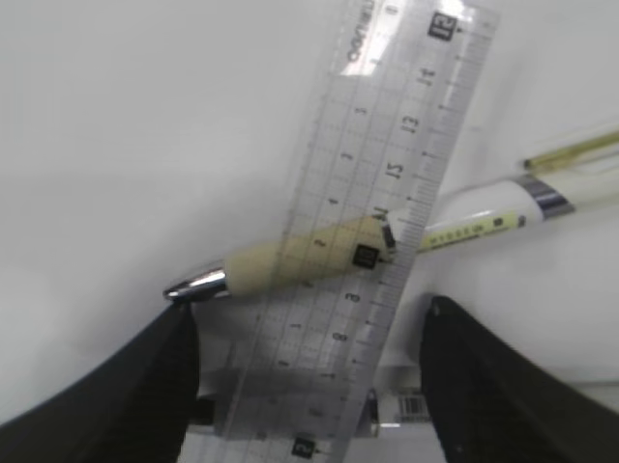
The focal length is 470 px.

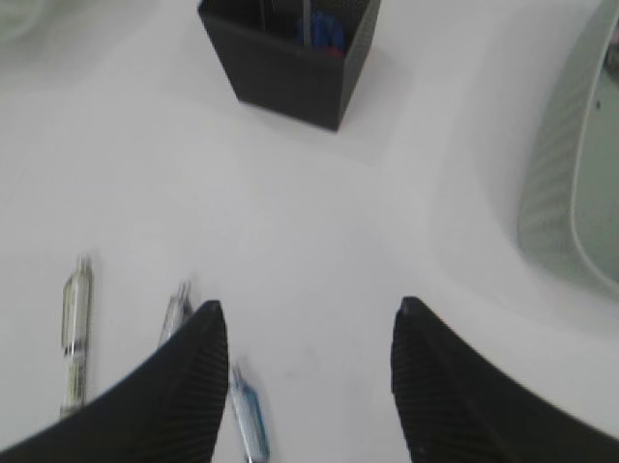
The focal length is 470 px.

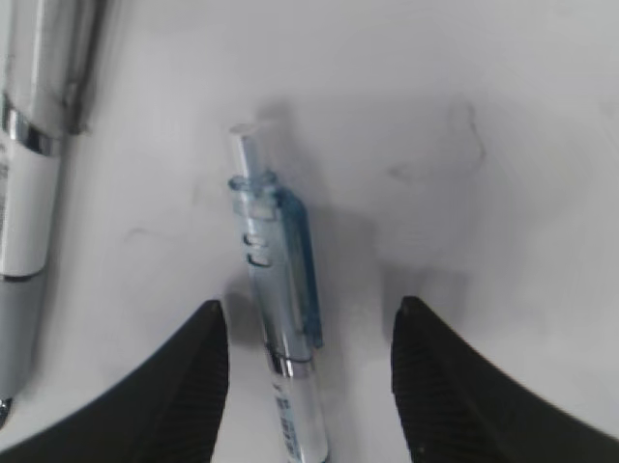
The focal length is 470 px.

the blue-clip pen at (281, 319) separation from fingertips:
10 mm.
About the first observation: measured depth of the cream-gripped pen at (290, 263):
106 mm.
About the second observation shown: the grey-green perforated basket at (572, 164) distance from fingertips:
161 mm.
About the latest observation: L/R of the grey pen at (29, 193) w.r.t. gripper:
Left.
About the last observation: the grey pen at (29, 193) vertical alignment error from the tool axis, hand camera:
Up: 36 mm.
